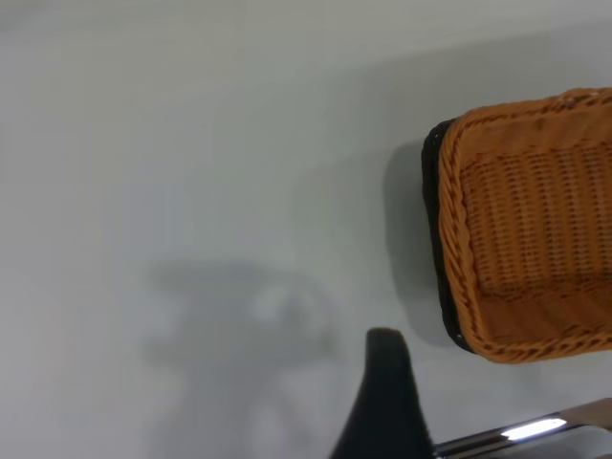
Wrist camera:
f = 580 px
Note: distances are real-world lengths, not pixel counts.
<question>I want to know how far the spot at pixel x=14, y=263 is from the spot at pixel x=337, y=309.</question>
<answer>0.303m</answer>
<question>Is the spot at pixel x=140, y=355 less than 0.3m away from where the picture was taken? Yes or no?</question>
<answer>no</answer>
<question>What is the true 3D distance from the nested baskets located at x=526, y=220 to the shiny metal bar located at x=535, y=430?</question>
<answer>0.208m</answer>
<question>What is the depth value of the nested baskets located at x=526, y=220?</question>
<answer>0.548m</answer>
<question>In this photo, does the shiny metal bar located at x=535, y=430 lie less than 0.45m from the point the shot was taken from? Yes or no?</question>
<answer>no</answer>
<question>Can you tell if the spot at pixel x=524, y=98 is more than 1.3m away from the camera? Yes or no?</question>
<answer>no</answer>
